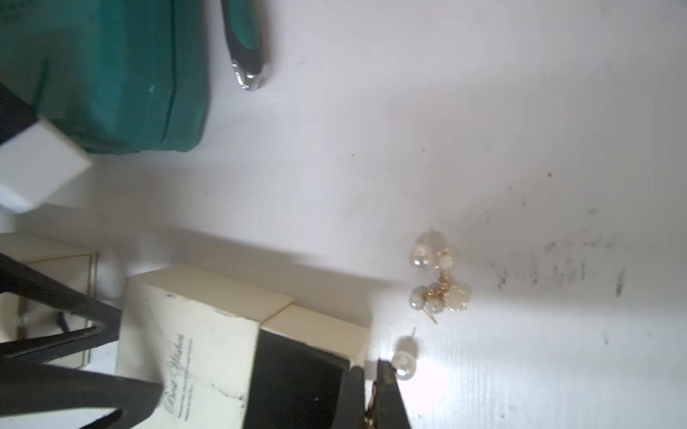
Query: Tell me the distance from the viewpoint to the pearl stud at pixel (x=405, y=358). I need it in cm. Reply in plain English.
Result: Along the camera's viewing axis, the pearl stud at pixel (x=405, y=358) is 14.2 cm out.
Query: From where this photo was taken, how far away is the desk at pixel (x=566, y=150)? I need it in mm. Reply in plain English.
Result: In this image, the depth of the desk at pixel (x=566, y=150) is roughly 127 mm.
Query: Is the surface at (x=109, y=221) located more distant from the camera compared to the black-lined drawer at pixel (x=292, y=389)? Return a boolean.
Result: true
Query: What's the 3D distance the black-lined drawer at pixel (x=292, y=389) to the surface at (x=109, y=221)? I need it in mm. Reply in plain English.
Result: distance from the black-lined drawer at pixel (x=292, y=389) to the surface at (x=109, y=221) is roughly 169 mm
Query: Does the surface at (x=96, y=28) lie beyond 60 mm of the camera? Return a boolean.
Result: true
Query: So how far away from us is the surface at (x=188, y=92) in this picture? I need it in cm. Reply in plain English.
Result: Along the camera's viewing axis, the surface at (x=188, y=92) is 16.1 cm out.
